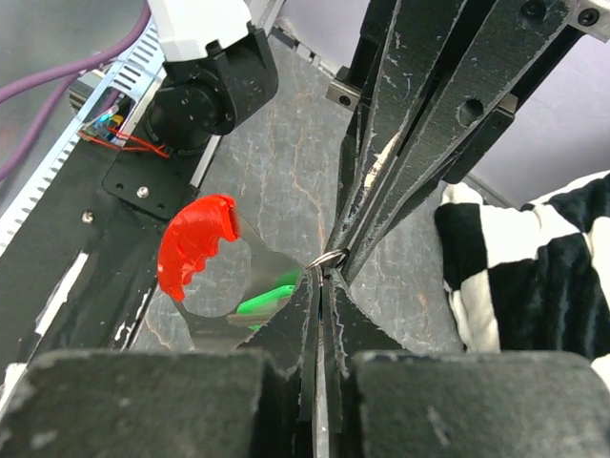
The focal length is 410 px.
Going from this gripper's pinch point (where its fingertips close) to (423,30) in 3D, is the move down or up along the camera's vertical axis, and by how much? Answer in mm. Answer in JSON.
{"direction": "up", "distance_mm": 81}

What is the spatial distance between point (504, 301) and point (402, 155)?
0.44 meters

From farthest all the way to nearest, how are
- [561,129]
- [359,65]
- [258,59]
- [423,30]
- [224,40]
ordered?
[561,129] > [258,59] > [224,40] > [359,65] > [423,30]

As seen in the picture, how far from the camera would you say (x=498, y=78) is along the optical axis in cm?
12.7

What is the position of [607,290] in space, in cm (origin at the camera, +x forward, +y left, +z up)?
(46.7, -36.0, -7.3)

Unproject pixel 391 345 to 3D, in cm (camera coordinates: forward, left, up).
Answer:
(7.9, -1.7, -2.3)

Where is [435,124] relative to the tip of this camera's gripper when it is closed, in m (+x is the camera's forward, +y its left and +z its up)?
(-0.011, -0.038, 0.053)

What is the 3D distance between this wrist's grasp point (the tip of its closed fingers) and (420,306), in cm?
45.0

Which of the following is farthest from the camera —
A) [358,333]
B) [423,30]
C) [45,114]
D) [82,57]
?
[82,57]

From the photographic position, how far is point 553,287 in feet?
1.57

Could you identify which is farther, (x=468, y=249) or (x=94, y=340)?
(x=468, y=249)

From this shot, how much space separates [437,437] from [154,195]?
1.337ft

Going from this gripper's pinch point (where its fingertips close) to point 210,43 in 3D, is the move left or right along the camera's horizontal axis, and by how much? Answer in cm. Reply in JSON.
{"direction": "left", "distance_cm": 7.7}

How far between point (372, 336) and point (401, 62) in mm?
94

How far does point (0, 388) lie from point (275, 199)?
0.30m

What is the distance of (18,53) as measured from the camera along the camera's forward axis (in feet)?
1.26

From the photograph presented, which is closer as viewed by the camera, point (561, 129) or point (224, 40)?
point (224, 40)

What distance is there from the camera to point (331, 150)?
567mm

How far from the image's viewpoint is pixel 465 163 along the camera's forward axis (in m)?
0.19

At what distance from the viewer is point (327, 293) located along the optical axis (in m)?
0.12

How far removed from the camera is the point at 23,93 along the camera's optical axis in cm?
37.8

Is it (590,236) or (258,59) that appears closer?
(258,59)

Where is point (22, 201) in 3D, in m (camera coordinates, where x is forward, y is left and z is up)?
(0.351, 0.233, 0.022)

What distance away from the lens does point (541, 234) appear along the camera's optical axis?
524 mm

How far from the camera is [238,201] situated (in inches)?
18.21

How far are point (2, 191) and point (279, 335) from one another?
357 mm

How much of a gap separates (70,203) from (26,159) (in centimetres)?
5.1
